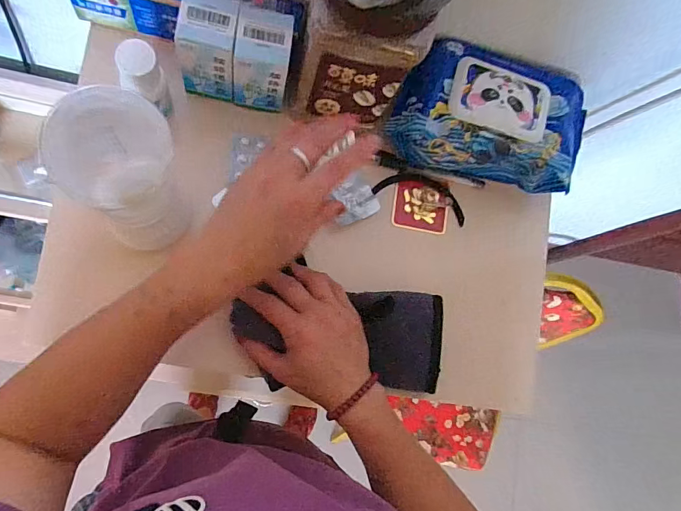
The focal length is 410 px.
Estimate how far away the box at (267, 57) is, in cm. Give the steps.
Edges: (267, 10), (255, 109)
True size ≈ 8.9 cm
Size in pixels = √((267 − 255)² + (109 − 10)²) = 100 px
Depth = focal length × true size ÷ size in pixels = 410 × 8.9 ÷ 100 = 36.5 cm
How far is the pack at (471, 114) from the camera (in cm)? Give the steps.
Edges: (396, 93), (582, 140)
True size ≈ 19.3 cm
Size in pixels = √((582 − 396)² + (140 − 93)²) = 192 px
Depth = focal length × true size ÷ size in pixels = 410 × 19.3 ÷ 192 = 41.2 cm
